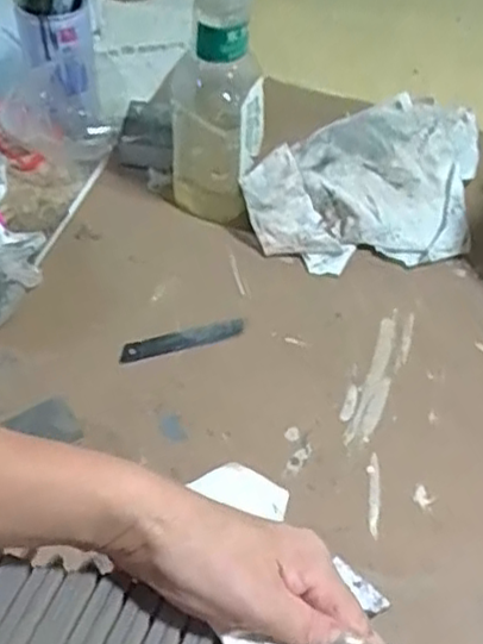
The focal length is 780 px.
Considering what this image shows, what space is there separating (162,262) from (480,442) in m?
0.28

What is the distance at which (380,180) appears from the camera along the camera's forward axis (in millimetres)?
666

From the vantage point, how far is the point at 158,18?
2.854ft

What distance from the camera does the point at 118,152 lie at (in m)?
0.70

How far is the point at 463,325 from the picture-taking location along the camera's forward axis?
2.004 feet

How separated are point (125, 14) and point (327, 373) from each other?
0.53 metres

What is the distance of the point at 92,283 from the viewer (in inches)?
24.03

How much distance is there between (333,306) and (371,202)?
9.9 cm

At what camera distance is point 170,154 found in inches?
26.69

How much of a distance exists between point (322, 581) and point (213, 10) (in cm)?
38.3

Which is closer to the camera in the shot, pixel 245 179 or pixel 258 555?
pixel 258 555

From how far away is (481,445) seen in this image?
545 mm

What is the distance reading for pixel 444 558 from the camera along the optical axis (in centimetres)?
49.2

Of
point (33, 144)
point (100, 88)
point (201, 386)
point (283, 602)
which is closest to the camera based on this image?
point (283, 602)

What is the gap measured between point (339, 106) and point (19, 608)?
597mm

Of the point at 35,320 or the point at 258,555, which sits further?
the point at 35,320

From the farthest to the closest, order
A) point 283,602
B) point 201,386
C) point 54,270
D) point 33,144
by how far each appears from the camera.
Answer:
point 33,144 → point 54,270 → point 201,386 → point 283,602

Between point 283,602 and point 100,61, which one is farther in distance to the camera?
point 100,61

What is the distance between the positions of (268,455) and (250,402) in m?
0.04

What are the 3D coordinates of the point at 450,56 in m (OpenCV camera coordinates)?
(0.234, -0.297, 0.897)

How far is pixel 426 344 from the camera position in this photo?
1.959 ft

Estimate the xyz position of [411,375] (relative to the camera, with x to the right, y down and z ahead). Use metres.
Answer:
(0.126, 0.040, 0.580)

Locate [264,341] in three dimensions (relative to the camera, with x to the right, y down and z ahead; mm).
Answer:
(18, 15, 593)
